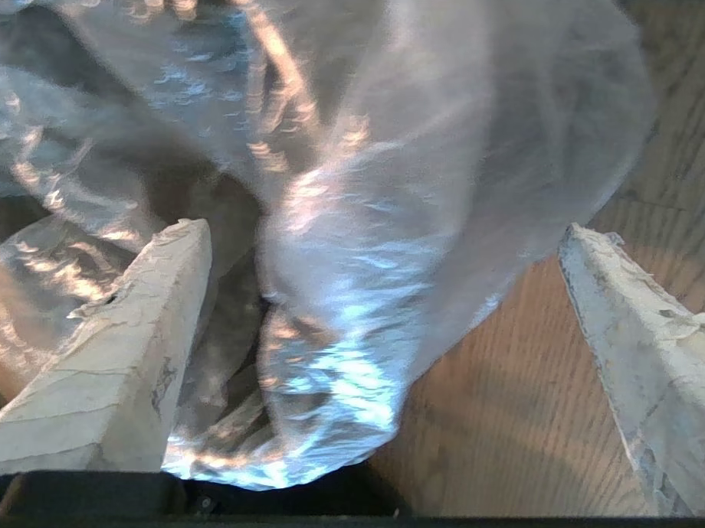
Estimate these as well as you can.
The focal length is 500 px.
pixel (418, 456) distance to camera = 574 mm
depth of pixel (546, 476) = 491 mm
measured distance pixel (408, 448) to pixel (408, 492) = 72 mm
